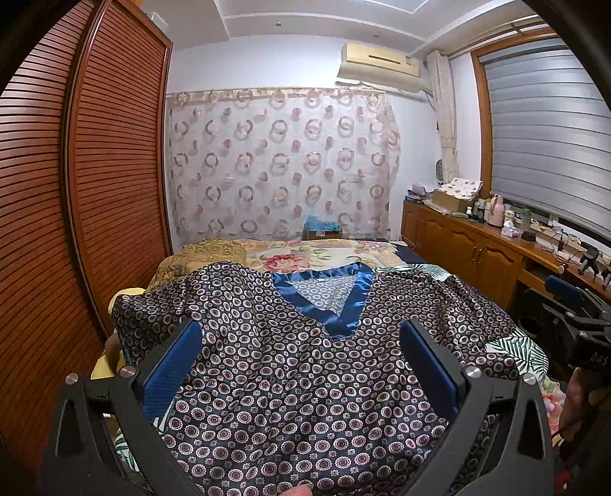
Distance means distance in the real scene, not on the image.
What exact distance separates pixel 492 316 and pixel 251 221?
2021 mm

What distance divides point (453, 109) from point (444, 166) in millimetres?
578

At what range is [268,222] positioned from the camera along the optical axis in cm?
213.1

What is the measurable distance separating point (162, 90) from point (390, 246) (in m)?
1.720

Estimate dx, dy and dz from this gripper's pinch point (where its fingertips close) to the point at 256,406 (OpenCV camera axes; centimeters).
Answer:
(-4.4, 12.2, 7.6)

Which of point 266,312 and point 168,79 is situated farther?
point 168,79

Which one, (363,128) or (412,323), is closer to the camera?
(412,323)

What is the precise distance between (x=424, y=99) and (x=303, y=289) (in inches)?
94.84

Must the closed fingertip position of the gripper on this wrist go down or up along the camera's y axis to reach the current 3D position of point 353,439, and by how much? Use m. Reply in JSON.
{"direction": "down", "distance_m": 0.140}

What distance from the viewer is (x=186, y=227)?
2120 mm

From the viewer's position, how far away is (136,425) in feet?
0.129

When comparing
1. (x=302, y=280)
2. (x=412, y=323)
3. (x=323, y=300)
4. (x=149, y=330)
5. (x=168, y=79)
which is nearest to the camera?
(x=412, y=323)

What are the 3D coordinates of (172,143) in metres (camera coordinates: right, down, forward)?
(-1.211, -1.085, 1.827)

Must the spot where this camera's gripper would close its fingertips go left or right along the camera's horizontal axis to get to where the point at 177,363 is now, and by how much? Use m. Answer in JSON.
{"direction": "left", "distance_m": 0.051}

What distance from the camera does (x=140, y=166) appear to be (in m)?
0.878

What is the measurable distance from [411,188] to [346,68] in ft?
4.250

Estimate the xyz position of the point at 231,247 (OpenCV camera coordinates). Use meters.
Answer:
(-0.155, -0.022, 0.526)

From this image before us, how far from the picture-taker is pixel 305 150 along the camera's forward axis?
1922mm

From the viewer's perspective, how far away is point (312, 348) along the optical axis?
30.3 cm

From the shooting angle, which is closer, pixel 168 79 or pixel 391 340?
pixel 391 340

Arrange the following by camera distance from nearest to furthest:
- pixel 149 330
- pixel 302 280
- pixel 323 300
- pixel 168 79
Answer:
pixel 149 330
pixel 323 300
pixel 302 280
pixel 168 79

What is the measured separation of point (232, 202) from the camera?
205.3 centimetres

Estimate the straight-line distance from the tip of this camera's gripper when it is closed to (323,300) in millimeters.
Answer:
304

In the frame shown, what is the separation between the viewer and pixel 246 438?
0.169 m

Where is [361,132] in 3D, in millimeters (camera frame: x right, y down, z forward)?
(558, -1123, 1863)

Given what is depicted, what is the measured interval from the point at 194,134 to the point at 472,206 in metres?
2.467

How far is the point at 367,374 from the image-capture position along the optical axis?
0.257m
